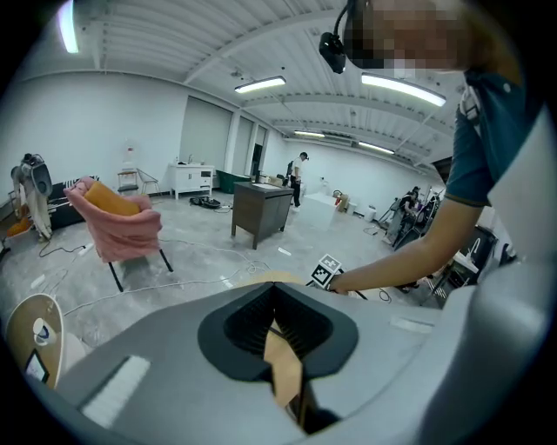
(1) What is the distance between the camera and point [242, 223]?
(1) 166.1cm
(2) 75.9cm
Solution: (1)
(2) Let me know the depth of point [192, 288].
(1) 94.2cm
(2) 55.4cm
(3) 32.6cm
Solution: (1)
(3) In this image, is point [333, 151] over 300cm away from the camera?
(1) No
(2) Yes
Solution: (2)
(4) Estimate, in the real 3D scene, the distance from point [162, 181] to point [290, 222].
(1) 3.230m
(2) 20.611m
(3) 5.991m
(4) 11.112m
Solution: (1)
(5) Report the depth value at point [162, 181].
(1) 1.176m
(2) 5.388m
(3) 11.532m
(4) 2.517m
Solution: (4)
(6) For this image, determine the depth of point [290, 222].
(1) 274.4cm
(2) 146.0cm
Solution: (1)
